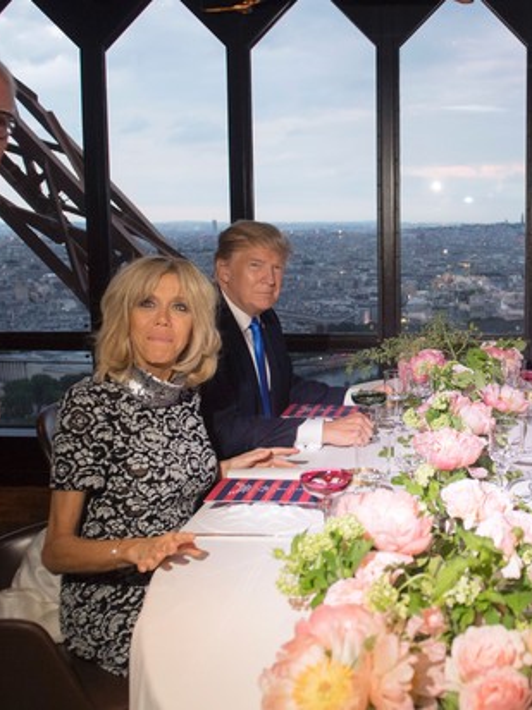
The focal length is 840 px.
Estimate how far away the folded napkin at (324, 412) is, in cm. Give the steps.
Edges: (285, 410), (357, 411)
Real size ≈ 29.6 cm
Size in pixels = √((357 - 285)² + (411 - 410)²) = 72 px
Distance from the camera = focal length · real size / size in pixels = 840 · 29.6 / 72 = 345.3 cm
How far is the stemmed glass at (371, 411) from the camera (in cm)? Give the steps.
Edges: (353, 392), (375, 439)
Real size ≈ 17.8 cm
Size in pixels = √((375 - 353)² + (439 - 392)²) = 52 px
Distance from the camera = focal length · real size / size in pixels = 840 · 17.8 / 52 = 287.5 cm
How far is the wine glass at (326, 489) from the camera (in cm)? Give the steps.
Edges: (299, 481), (353, 481)
Real size ≈ 12.6 cm
Size in pixels = 353 - 299 = 54 px
Distance from the camera = focal length · real size / size in pixels = 840 · 12.6 / 54 = 196.0 cm
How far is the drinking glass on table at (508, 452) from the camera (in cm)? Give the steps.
Edges: (510, 416), (503, 488)
Real size ≈ 19.4 cm
Size in pixels = √((510 - 503)² + (488 - 416)²) = 72 px
Distance from the camera = focal length · real size / size in pixels = 840 · 19.4 / 72 = 226.3 cm
